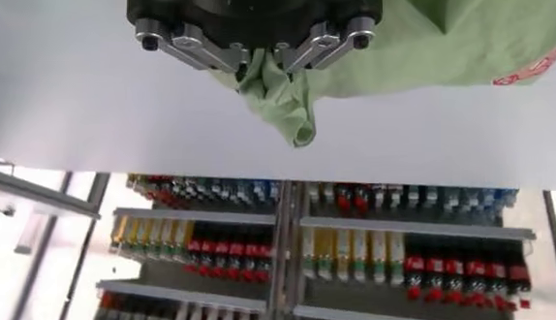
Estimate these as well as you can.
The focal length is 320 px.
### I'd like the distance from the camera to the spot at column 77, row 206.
141cm

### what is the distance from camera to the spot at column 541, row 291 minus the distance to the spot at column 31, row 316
-92cm

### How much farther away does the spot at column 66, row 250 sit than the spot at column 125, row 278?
62cm

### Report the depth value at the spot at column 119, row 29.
30cm

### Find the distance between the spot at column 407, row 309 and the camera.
146cm

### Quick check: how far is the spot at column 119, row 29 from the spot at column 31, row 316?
276cm

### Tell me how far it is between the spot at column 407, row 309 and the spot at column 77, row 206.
155cm

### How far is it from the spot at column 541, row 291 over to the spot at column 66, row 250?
290cm

